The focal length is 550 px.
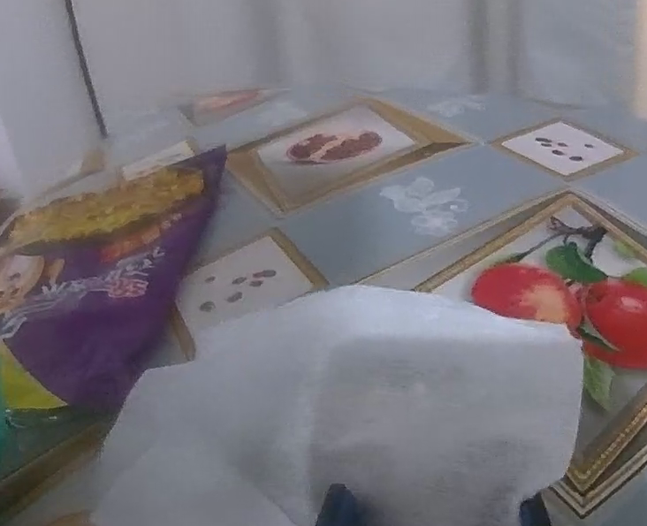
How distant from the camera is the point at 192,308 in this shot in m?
0.23

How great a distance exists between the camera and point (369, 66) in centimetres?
100.3

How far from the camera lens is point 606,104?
0.84 metres

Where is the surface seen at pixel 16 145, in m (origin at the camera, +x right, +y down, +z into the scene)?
(-0.663, -0.277, 1.025)

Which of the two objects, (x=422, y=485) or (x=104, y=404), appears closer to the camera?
(x=422, y=485)

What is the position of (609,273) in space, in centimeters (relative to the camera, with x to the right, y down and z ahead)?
(11.5, 0.1, 20.1)

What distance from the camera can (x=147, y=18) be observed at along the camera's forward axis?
1.04 metres

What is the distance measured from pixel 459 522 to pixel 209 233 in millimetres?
210

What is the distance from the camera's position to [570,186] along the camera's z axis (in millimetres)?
259

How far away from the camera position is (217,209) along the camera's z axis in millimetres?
302

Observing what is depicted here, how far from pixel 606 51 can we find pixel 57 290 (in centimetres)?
89.3

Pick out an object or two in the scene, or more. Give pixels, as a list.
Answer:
- white tissue (372, 390)

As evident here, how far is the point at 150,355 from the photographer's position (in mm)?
211

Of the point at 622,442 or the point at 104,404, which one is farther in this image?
the point at 104,404

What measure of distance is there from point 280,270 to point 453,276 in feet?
0.25

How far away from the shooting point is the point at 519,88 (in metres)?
0.93

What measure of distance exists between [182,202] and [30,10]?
1.07m

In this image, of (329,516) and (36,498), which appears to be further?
(36,498)
